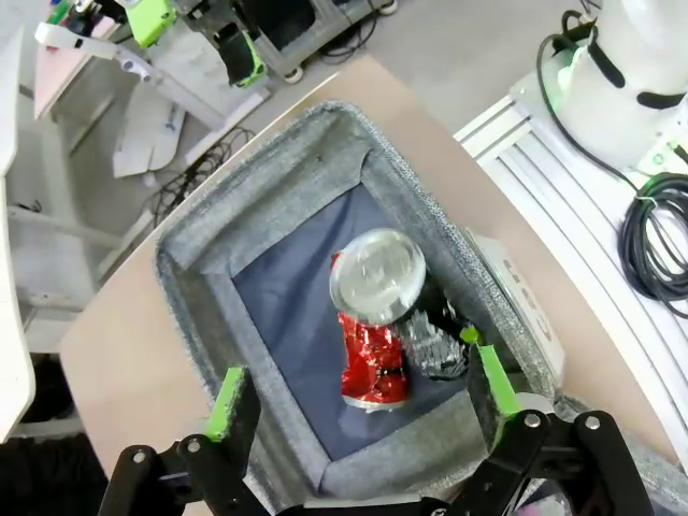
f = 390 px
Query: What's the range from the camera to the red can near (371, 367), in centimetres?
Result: 29cm
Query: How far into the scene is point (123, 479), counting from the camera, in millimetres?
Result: 77mm
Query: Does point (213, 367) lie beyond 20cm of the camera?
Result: yes
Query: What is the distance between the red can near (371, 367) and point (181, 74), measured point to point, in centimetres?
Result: 133cm
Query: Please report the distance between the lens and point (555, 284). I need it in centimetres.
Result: 30cm
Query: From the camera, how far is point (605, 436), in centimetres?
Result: 8cm
